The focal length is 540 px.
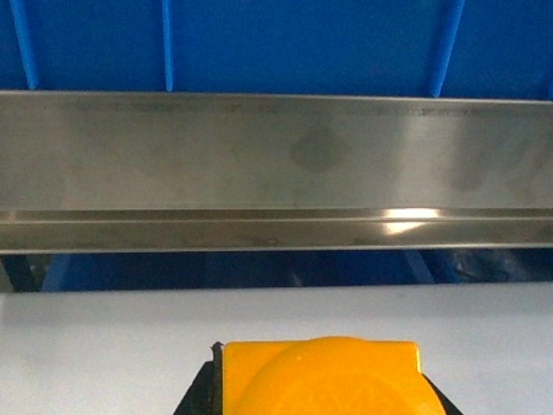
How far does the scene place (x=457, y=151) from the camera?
0.313 meters

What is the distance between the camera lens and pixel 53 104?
0.902 ft

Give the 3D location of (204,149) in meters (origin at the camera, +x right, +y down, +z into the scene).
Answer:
(-0.039, -0.030, 0.294)

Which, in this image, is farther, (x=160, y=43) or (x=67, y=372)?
(x=67, y=372)

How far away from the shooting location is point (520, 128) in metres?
0.308

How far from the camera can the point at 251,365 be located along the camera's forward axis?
77mm

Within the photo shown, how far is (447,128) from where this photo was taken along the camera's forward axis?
0.303m

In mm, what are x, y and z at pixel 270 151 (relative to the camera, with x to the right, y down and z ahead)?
(-4, -30, 298)

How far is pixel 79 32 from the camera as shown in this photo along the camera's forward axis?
261 mm

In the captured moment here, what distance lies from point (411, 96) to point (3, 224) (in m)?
0.250

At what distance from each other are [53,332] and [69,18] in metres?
0.215

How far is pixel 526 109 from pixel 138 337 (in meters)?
0.281

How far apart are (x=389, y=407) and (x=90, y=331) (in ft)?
1.127

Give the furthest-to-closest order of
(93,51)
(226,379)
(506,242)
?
1. (506,242)
2. (93,51)
3. (226,379)

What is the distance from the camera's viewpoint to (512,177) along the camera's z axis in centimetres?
32.7

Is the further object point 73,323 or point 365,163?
point 73,323

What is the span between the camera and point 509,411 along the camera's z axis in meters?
0.357

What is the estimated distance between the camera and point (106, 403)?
13.02 inches

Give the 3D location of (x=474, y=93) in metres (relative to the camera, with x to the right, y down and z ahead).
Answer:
(0.106, -0.061, 0.302)

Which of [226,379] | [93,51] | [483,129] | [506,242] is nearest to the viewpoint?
[226,379]

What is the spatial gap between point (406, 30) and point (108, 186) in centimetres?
17.7

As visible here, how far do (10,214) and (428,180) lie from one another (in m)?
0.253

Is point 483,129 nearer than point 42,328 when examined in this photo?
Yes
